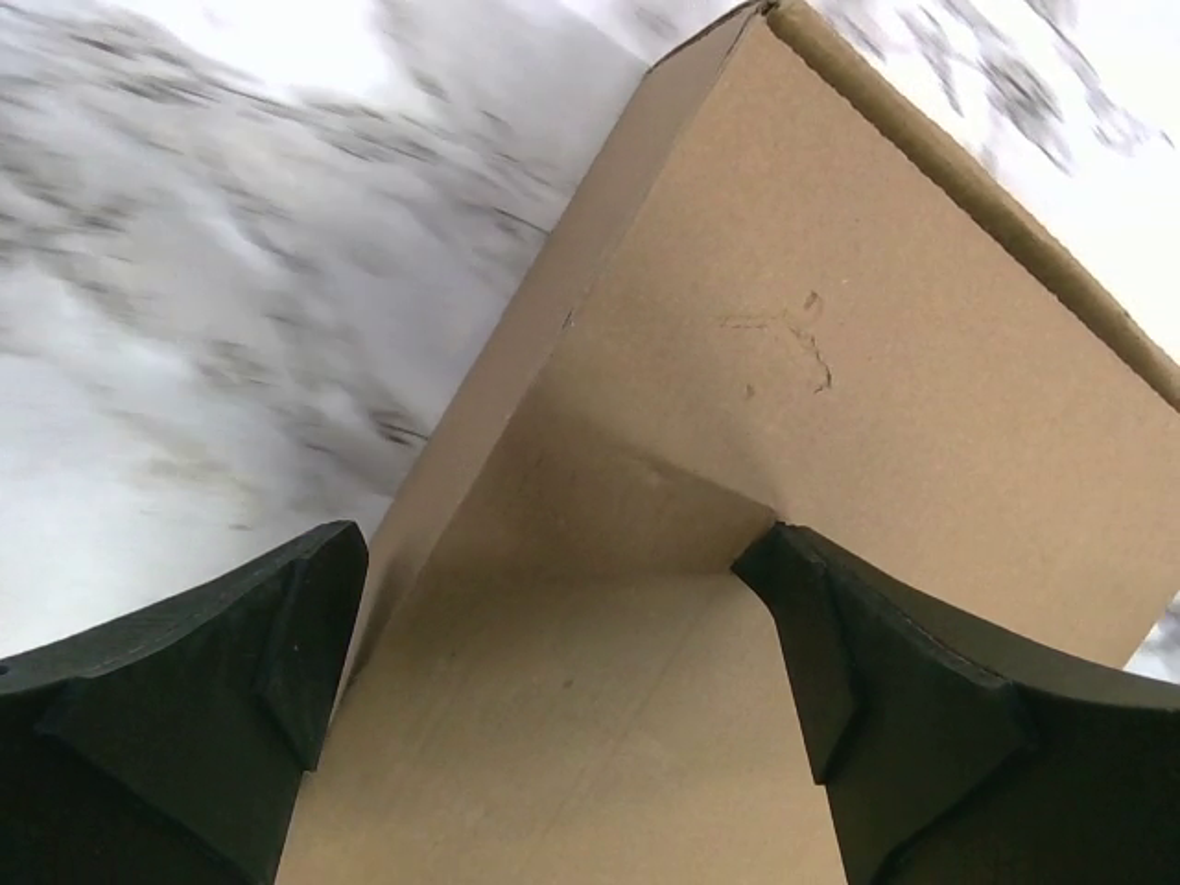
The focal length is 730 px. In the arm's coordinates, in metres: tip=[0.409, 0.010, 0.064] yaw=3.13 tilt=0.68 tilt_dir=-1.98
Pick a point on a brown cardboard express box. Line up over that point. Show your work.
Brown cardboard express box: at (788, 312)
Where the gripper would land: (563, 543)
Error right in the image ≈ 0.040 m
Error up in the image ≈ 0.047 m
Image right, in the arm's axes = (cos(yaw), sin(yaw)) = (cos(3.13), sin(3.13)) = (-1.000, 0.012)
Image up, in the arm's axes = (-sin(yaw), cos(yaw)) = (-0.012, -1.000)
Move = error right × image right + error up × image up = 0.040 × (-1.000, 0.012) + 0.047 × (-0.012, -1.000) = (-0.041, -0.047) m
Goal = tip + move = (0.409, 0.010) + (-0.041, -0.047) = (0.368, -0.037) m
Distance to move = √((-0.041)² + (-0.047)²) = 0.062 m
Lined up to begin with (within 0.02 m)? 0.062 ≥ 0.02, so no
